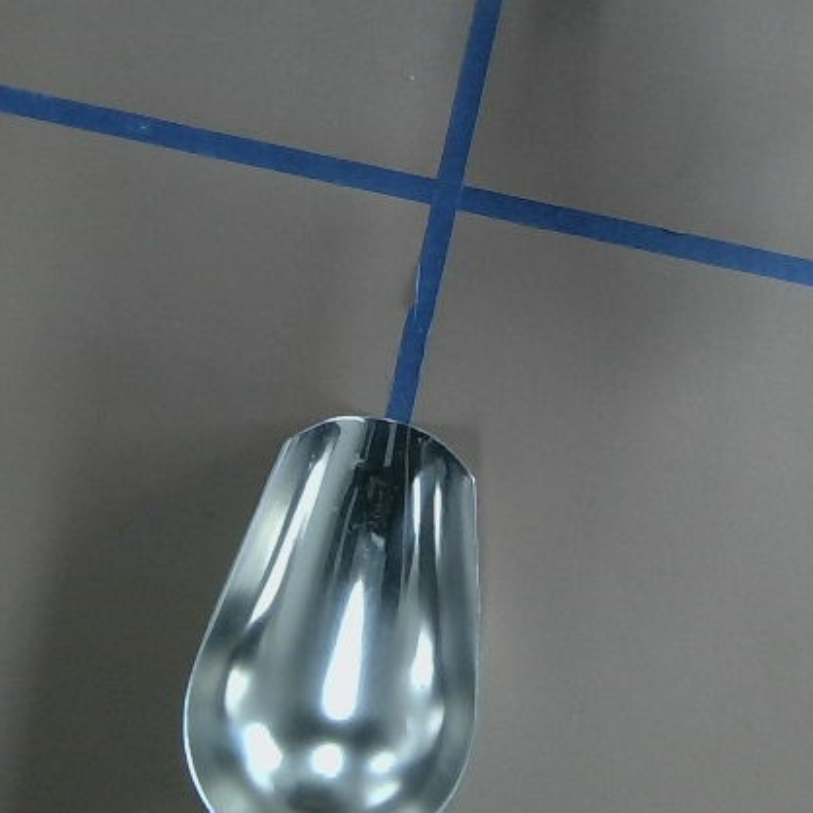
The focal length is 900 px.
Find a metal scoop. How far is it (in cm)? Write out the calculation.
Position in the image: (331, 695)
Opposite edges: (214, 614), (477, 614)
Apparent size = 477 - 214 = 263 px
Physical size ≈ 9.1 cm
Distance from the camera = focal length · physical size / apparent size = 900 · 9.1 / 263 = 31.1 cm
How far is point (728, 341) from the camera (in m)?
0.345
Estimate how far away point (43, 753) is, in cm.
33.2
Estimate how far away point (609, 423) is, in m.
0.343
